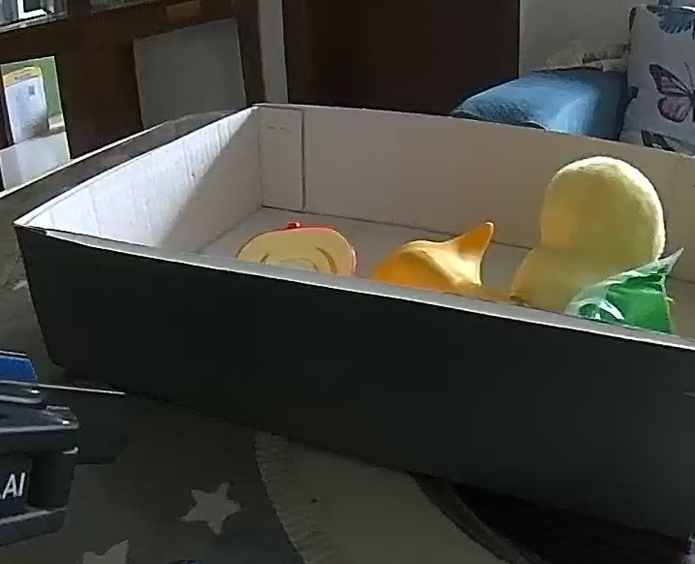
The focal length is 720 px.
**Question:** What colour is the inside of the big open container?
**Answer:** White

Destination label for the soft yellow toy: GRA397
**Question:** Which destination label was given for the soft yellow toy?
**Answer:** The soft yellow toy's destination label is GRA397.

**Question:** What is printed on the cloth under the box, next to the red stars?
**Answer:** The stars on the cloth are not red; they are white or pale grey.

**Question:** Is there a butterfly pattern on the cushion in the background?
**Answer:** Yes, there is.

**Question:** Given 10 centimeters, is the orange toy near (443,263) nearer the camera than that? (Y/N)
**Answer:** N.

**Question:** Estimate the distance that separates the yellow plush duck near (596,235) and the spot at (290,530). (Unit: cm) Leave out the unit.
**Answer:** 14

